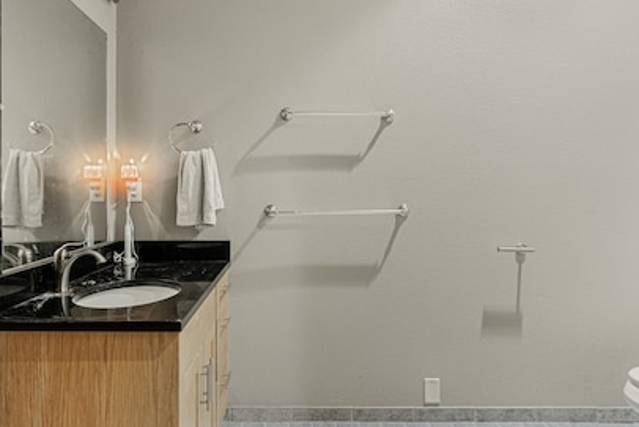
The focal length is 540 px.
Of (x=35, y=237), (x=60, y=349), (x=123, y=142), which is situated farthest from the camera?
(x=123, y=142)

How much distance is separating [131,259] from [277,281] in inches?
28.6

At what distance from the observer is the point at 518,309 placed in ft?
9.26

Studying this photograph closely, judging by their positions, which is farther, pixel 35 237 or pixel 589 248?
pixel 589 248

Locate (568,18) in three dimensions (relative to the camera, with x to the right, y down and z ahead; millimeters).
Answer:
(1247, -985, 2755)

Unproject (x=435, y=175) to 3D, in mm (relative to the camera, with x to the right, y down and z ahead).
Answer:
(576, -194, 2749)

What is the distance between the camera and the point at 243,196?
2.69 metres

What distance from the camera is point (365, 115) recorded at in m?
2.68

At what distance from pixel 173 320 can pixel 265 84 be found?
155cm

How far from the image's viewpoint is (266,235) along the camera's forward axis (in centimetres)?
271

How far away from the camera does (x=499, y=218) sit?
2.79 metres

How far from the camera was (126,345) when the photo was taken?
4.73 feet

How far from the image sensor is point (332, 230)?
8.96ft

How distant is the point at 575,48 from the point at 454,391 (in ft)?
6.00

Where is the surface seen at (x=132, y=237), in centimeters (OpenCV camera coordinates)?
(-93, 12, 264)

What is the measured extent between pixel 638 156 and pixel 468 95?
36.0 inches

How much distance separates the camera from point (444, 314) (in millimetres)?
2790

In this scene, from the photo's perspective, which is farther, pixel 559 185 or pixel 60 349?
pixel 559 185

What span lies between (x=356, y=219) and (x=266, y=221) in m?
0.45

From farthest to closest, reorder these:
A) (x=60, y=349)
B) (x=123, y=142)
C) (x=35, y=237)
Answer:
(x=123, y=142)
(x=35, y=237)
(x=60, y=349)

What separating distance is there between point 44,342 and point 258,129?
153 cm

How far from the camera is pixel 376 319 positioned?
2765 mm
